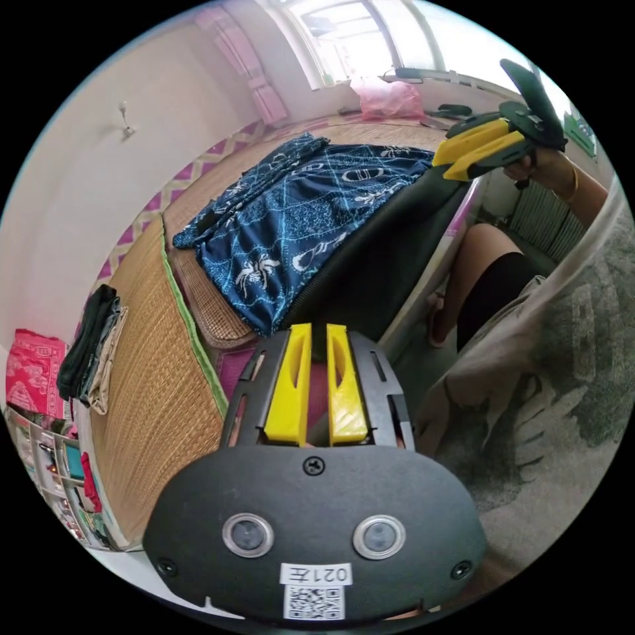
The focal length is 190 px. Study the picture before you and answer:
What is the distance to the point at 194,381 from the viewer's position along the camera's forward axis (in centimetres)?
24.0

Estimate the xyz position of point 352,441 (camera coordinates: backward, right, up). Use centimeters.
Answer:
(-6.0, 1.1, -4.4)

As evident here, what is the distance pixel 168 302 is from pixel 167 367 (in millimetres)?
187

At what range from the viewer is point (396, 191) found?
26.5 centimetres

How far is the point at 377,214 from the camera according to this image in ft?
0.788

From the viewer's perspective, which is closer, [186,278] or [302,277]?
[302,277]

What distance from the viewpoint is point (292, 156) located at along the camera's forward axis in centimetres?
47.6

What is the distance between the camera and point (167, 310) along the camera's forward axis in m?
0.354

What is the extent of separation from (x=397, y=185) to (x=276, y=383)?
1.282 feet

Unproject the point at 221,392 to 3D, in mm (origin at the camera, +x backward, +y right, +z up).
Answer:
(-212, -131, -90)

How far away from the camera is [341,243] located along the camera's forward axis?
233mm

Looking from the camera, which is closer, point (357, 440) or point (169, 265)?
point (357, 440)

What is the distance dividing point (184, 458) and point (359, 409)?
0.978ft

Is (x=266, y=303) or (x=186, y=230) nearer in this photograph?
(x=266, y=303)

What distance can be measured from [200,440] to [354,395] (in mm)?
249

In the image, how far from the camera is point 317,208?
0.331 metres

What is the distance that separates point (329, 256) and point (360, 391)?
194 mm

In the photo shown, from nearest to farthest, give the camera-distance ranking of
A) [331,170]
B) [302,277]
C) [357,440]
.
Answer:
[357,440] → [302,277] → [331,170]

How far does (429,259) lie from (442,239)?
0.053 meters

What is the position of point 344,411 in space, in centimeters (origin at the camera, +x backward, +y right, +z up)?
(-6.9, 0.9, -3.5)

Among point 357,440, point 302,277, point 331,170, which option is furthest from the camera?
point 331,170

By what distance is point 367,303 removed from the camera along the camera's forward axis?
8.61 inches

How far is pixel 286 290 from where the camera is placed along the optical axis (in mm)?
252
